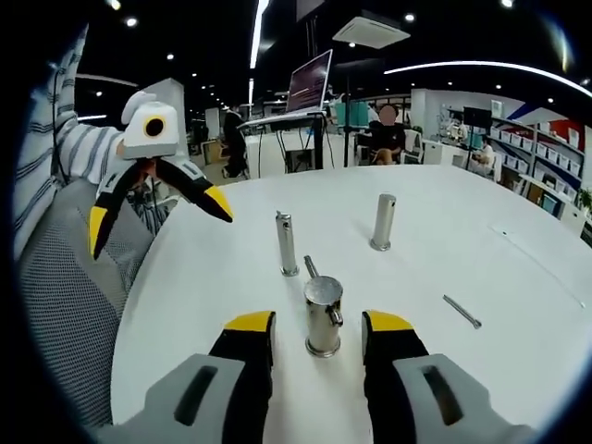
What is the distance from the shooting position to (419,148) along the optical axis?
278.8 cm

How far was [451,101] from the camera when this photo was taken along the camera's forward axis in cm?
339.5

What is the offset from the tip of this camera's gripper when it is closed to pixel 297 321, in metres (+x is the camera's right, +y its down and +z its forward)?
(-0.013, 0.016, 0.021)

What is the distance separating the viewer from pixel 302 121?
1.896 feet

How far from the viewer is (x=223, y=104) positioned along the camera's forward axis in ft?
14.147

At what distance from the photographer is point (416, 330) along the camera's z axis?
12.6cm

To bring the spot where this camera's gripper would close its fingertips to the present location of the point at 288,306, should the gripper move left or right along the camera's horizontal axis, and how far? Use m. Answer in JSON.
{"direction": "left", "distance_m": 0.022}

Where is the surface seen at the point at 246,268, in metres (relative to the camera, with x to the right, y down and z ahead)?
(-0.069, 0.047, 0.205)

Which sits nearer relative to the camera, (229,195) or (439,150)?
(229,195)

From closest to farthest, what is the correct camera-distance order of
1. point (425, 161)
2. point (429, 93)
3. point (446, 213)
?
point (446, 213)
point (425, 161)
point (429, 93)

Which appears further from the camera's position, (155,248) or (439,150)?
(439,150)

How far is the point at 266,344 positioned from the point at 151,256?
26.0cm

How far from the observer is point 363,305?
6.18 inches

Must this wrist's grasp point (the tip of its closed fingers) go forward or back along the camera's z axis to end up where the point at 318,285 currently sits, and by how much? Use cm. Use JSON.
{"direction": "back", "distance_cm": 2.8}

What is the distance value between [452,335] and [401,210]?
0.803ft

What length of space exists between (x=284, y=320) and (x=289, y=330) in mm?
11

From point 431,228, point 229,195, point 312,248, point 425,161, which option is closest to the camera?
point 312,248

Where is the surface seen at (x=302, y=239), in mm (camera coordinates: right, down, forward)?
(-8, 17, 254)

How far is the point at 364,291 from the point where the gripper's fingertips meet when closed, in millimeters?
66

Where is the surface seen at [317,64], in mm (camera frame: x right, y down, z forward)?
(32, -578, 521)

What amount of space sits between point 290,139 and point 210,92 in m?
4.412

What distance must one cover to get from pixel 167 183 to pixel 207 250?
107mm

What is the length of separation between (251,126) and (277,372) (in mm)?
567

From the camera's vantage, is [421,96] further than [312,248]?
Yes

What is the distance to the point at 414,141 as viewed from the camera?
2.759 meters

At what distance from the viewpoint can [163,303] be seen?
0.494ft

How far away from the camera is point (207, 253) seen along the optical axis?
228mm
